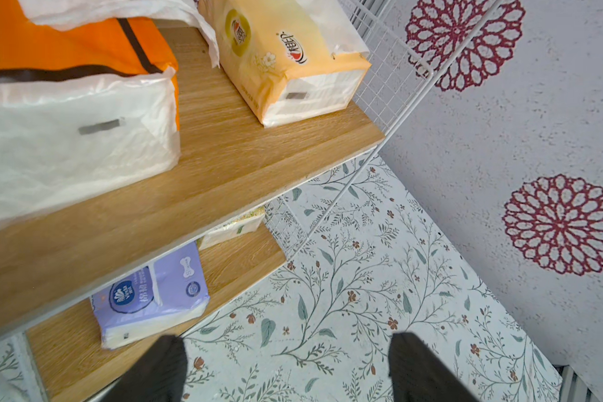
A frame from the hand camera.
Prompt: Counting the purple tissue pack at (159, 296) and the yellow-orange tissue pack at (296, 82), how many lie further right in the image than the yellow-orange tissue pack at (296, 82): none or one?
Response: none

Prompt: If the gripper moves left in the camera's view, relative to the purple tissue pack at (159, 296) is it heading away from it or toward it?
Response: toward it

